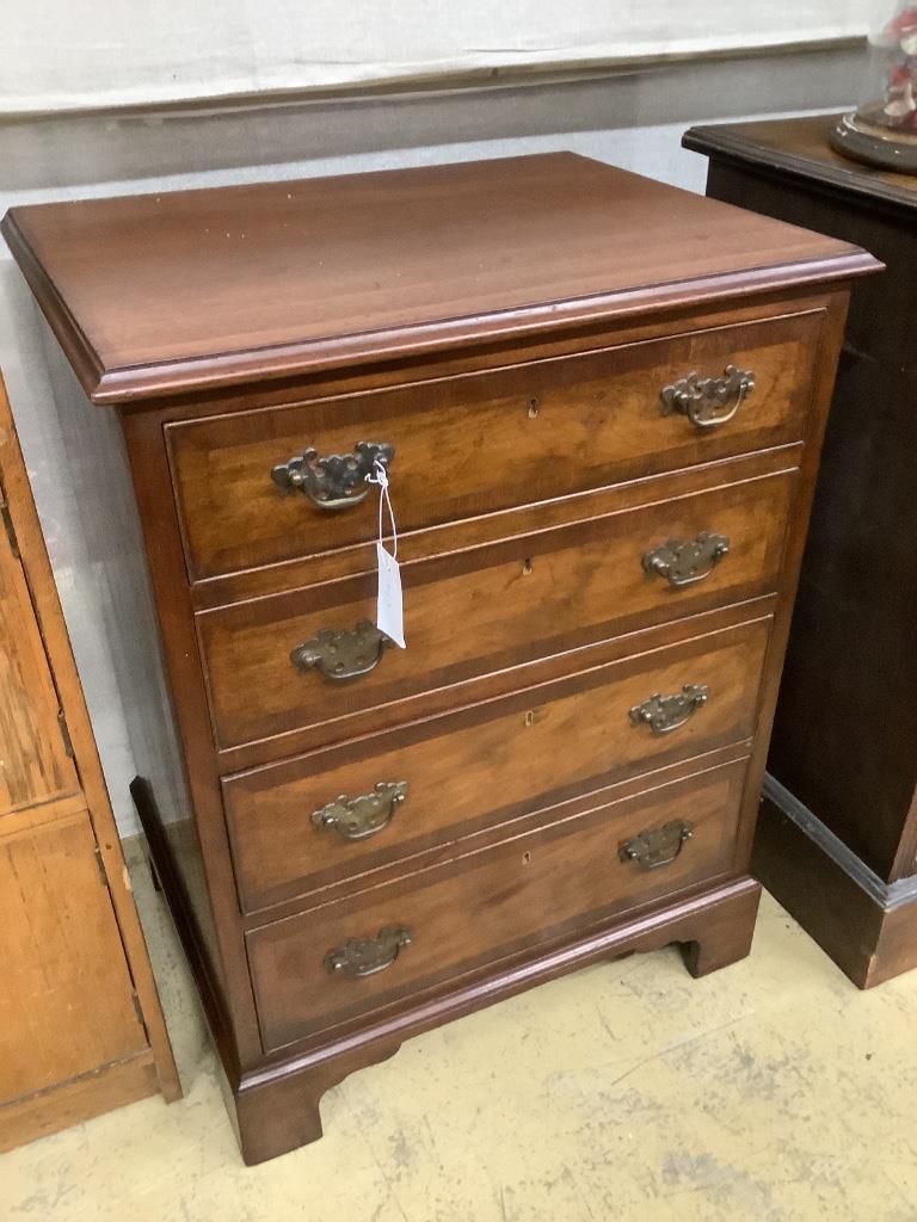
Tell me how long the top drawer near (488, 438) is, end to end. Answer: My estimate is 47cm.
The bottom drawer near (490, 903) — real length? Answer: About 46cm.
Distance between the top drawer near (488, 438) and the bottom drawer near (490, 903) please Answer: That's roughly 47cm.
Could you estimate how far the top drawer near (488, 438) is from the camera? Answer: It's about 123cm away.
